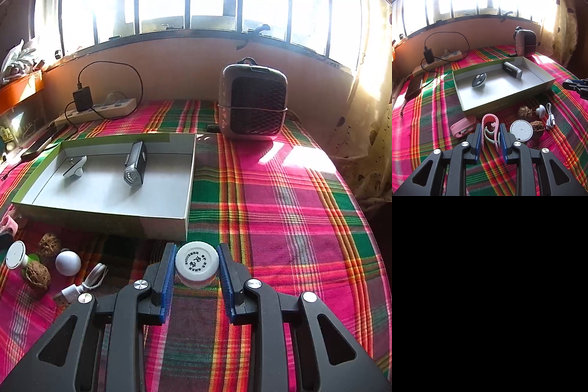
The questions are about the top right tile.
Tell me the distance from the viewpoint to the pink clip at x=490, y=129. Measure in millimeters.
115
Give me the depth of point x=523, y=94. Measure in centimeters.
17.6
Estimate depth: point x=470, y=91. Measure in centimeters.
22.2
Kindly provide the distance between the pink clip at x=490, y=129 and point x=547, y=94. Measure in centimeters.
18.0
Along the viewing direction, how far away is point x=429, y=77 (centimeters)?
30.2
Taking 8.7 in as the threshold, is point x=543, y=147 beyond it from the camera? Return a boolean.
False
